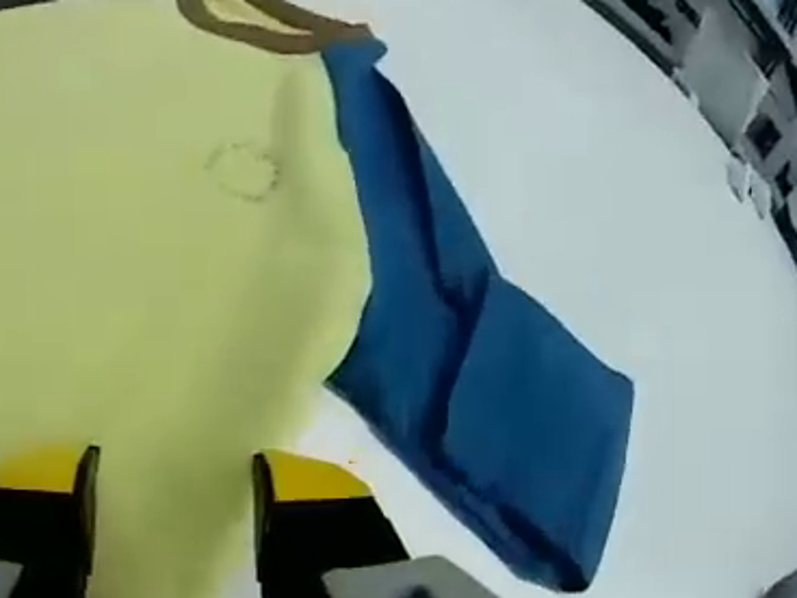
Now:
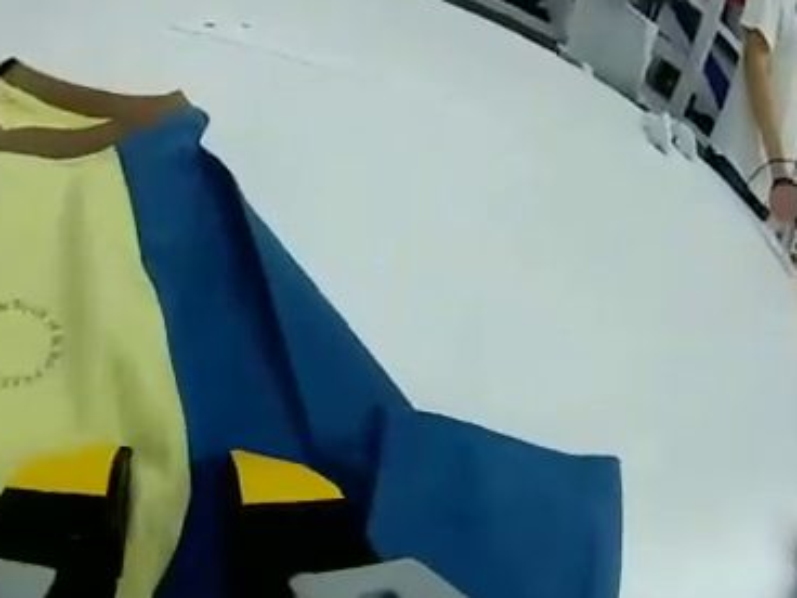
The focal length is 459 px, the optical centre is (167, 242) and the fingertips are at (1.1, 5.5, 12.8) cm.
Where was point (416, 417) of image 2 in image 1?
[505, 286]
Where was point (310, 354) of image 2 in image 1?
[446, 230]
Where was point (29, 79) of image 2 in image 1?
out of view
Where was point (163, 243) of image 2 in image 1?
[355, 131]
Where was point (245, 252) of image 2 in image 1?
[409, 152]
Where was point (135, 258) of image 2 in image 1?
[334, 137]
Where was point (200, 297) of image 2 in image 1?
[377, 172]
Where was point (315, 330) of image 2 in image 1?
[451, 215]
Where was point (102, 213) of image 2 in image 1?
[309, 100]
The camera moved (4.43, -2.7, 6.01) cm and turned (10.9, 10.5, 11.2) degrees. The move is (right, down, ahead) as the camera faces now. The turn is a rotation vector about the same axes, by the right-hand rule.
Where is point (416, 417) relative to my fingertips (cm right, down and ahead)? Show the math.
In image 1: (505, 286)
Lens distortion: too large to triangulate
Depth ~ 12.0 cm
Right of the camera ~ 7.7 cm
Down from the camera ~ 5.4 cm
From the fingertips = (right, down, depth) - fingertips = (7.7, 5.4, 12.0) - (1.1, 5.5, 12.8) = (6.6, -0.1, -0.8) cm
Between the fingers? no
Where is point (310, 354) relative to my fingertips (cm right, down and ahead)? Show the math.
In image 1: (446, 230)
Lens distortion: too large to triangulate
Depth ~ 13.8 cm
Right of the camera ~ 4.6 cm
Down from the camera ~ 3.5 cm
From the fingertips = (right, down, depth) - fingertips = (4.6, 3.5, 13.8) - (1.1, 5.5, 12.8) = (3.5, -2.0, 1.0) cm
Between the fingers? no
